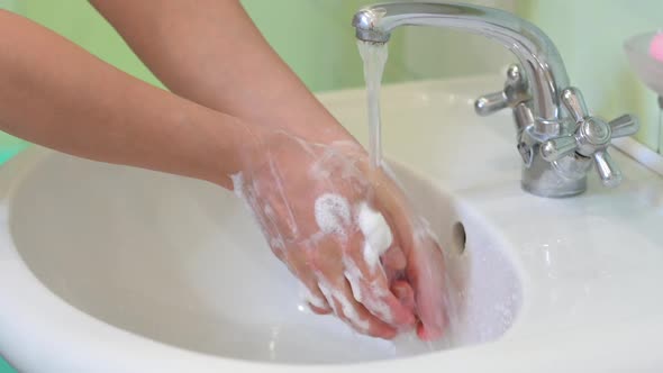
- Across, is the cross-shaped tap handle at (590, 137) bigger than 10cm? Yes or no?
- no
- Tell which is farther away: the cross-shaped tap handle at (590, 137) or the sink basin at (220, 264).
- the sink basin
